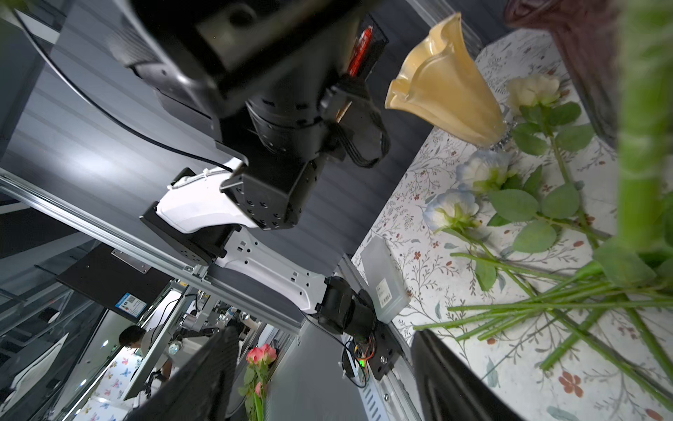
nearest pick (point (133, 235), point (179, 236)) - point (179, 236)
range offset point (172, 168) behind point (581, 137) - 31.0 cm
farther object (point (488, 38) | point (593, 366)) - point (488, 38)
